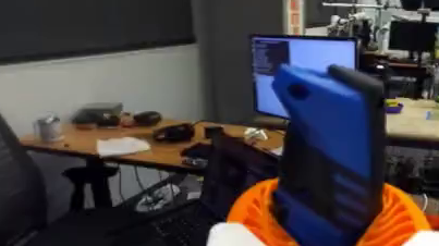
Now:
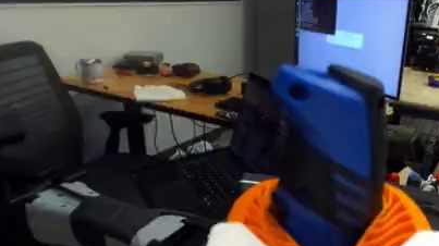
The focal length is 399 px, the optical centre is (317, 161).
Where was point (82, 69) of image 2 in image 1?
[40, 129]
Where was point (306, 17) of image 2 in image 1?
[262, 63]
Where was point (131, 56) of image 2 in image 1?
[89, 108]
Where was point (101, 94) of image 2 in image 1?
[62, 152]
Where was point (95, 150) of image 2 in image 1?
[59, 209]
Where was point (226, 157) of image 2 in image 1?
[197, 210]
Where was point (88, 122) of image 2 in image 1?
[50, 181]
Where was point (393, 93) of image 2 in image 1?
hidden
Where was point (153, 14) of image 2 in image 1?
[109, 66]
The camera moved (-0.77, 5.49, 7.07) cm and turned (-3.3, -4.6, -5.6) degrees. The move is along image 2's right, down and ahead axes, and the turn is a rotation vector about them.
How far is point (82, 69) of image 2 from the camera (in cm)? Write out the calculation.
Match in image 1: (40, 129)
Lens distortion: small
Without the rotation = (40, 129) rotated by (3.3, 4.6, 5.6) degrees = (88, 84)
Parallax in y = 84 - 69 = 15 px
Pixels from centre = 84 - 161 = -77 px
Depth = (focal length · move down - pixels from centre · move ahead) / parallax = (399 · 5.49 - (-77) · 7.07) / 15 = (2190.51 - (-544.39)) / 15 = 2734.9 / 15 = 182.3 cm
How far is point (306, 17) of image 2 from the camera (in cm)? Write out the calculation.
Match in image 1: (262, 63)
Lens distortion: small
Without the rotation = (262, 63) rotated by (3.3, 4.6, 5.6) degrees = (305, 36)
Parallax in y = 36 - 17 = 19 px
Pixels from centre = 36 - 161 = -125 px
Depth = (focal length · move down - pixels from centre · move ahead) / parallax = (399 · 5.49 - (-125) · 7.07) / 19 = (2190.51 - (-883.75)) / 19 = 3074.26 / 19 = 161.8 cm
